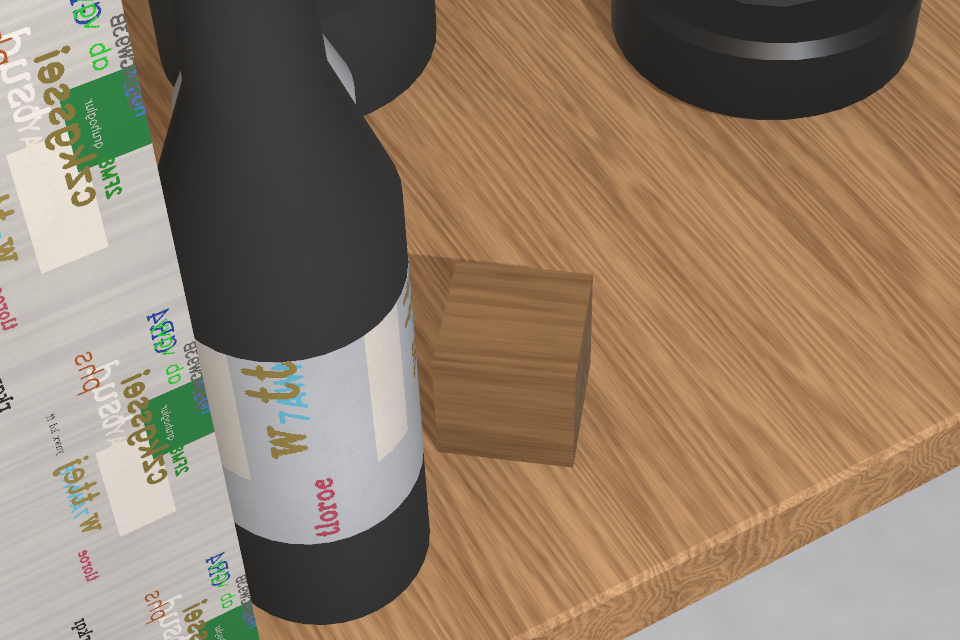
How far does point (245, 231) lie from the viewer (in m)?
0.415

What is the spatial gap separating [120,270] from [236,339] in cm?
8.4

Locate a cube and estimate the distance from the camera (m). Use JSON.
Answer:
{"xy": [513, 363], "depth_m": 0.534}

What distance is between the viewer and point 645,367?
585 millimetres

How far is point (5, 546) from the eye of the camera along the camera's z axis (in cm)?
39.1

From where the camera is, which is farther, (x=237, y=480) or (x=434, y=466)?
(x=434, y=466)

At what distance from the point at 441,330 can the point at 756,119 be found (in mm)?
170

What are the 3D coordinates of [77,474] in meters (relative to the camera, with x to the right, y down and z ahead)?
(-0.082, 0.032, 0.387)

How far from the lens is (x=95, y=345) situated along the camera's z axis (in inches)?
14.35

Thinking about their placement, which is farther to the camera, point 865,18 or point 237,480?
point 865,18

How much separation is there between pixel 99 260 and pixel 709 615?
961mm

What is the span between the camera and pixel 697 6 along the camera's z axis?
64.3 cm

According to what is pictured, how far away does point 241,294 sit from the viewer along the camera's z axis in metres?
0.423

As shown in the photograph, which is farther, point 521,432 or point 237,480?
point 521,432

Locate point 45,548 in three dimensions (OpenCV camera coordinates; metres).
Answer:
(-0.091, 0.048, 0.398)

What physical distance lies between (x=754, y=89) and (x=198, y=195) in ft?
0.913

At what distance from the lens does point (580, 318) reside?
1.787 ft

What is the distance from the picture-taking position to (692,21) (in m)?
0.638
